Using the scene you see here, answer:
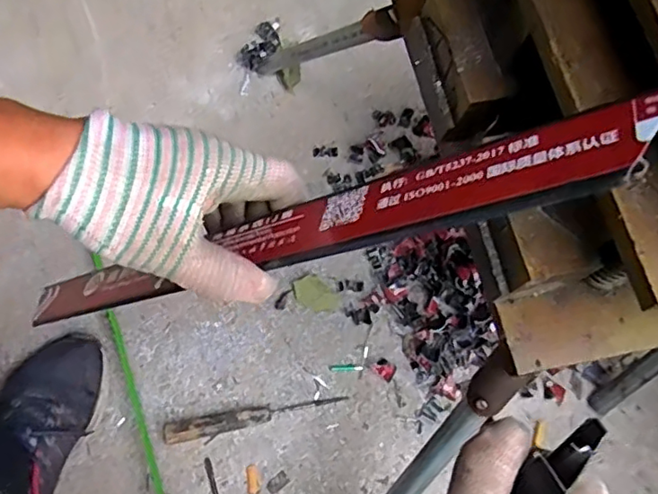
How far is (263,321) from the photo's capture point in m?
0.767

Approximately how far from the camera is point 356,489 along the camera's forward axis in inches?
27.87

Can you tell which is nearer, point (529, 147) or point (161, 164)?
point (529, 147)

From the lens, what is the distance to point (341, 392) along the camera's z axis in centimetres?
74.6

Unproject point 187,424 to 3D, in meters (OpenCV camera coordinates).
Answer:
(-0.169, 0.211, 0.691)

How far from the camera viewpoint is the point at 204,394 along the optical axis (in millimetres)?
722

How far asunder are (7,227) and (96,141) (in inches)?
23.09

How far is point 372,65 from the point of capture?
912mm

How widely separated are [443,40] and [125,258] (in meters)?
0.322

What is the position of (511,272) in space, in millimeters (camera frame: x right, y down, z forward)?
(129, 18, 438)

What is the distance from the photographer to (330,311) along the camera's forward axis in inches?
30.96

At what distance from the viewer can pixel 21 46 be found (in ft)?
2.862

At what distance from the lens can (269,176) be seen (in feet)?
1.041

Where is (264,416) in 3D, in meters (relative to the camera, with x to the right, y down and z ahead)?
(-0.079, 0.204, 0.712)

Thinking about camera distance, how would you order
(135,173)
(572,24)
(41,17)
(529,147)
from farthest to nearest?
(41,17), (572,24), (135,173), (529,147)

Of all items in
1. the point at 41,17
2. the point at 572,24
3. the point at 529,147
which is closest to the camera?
the point at 529,147

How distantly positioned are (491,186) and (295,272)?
0.552m

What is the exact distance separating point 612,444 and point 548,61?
552 mm

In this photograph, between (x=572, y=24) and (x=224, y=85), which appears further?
(x=224, y=85)

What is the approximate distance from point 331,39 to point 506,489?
534 mm

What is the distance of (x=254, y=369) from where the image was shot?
744 millimetres

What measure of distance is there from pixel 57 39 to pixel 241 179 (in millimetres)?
745

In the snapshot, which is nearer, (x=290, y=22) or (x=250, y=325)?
(x=250, y=325)
